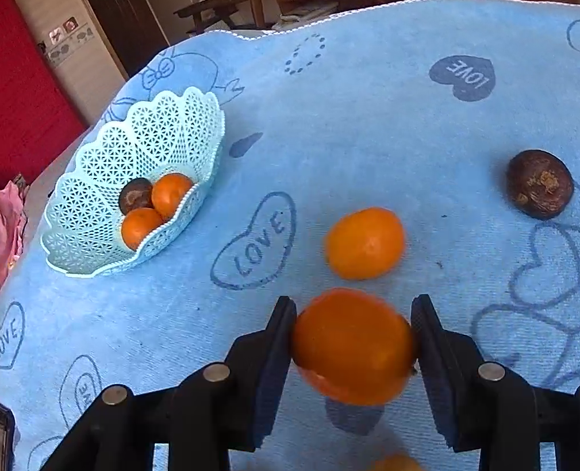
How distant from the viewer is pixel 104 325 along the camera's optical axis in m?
0.27

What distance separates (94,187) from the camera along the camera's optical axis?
0.35 m

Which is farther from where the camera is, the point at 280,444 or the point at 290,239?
the point at 290,239

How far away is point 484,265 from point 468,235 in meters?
0.02

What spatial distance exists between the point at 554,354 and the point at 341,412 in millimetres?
107

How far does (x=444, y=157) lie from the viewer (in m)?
0.22

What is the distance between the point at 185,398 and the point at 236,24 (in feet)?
11.10

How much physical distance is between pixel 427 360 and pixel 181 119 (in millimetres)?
342

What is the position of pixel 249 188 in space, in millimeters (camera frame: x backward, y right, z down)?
(-286, -33, -38)

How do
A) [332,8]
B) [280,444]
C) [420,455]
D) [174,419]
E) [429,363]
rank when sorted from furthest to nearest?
1. [332,8]
2. [280,444]
3. [420,455]
4. [429,363]
5. [174,419]

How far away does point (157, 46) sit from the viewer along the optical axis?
4.77 meters

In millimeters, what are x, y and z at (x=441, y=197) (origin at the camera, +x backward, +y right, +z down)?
(-204, 94, -23)

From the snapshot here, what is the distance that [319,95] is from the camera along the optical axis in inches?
13.22

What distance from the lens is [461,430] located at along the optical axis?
2.42 inches

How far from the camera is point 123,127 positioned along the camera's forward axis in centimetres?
36.2

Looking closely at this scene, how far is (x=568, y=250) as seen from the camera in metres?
0.15

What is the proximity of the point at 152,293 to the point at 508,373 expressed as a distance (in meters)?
0.25

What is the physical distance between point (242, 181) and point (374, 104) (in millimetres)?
133

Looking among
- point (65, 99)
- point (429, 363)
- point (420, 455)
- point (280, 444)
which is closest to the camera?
point (429, 363)

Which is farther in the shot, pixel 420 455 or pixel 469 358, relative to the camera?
pixel 420 455

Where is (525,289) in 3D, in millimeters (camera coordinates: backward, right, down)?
(-149, 117, 29)

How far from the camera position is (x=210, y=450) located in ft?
0.19

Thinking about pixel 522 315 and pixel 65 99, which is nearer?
pixel 522 315
